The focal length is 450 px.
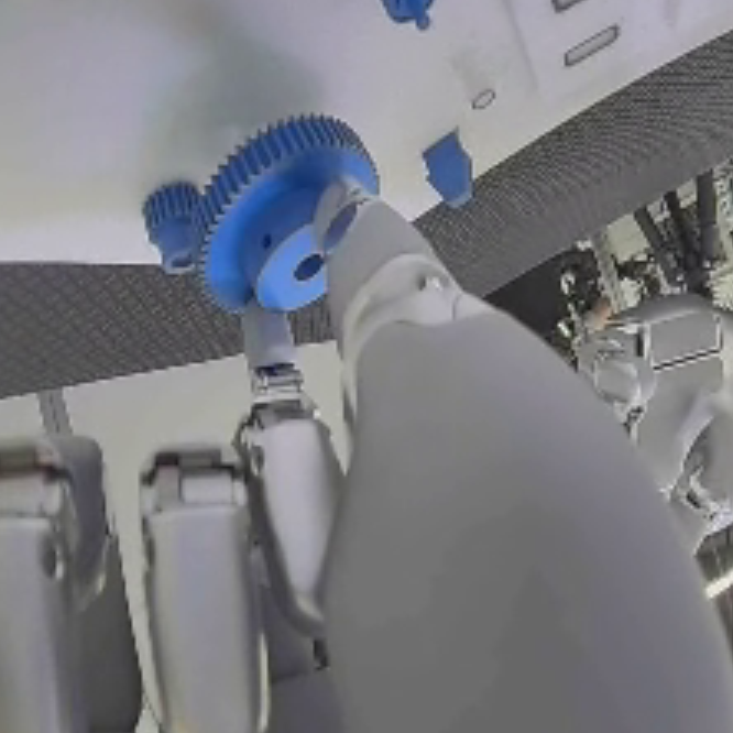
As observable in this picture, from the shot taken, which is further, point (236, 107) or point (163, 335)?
point (163, 335)

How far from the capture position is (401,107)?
0.166 m

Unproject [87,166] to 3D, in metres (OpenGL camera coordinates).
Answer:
(-0.086, 0.050, -0.118)

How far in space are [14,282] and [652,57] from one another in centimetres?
30.7

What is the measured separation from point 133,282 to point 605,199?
444 mm

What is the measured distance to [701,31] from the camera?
16.4 centimetres

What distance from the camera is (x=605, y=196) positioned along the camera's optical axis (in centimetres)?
41.0

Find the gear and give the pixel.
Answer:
[285,212]

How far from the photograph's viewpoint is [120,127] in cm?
11.2

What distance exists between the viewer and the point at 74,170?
0.384 feet

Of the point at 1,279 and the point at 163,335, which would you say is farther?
the point at 163,335

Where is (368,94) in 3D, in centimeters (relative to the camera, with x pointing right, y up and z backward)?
(0.0, 7.9, -15.2)

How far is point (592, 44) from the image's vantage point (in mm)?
150

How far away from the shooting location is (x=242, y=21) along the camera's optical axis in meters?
0.102

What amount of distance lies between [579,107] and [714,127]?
0.236 metres

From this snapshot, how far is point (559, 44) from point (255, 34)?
0.372ft

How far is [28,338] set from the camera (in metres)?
0.194
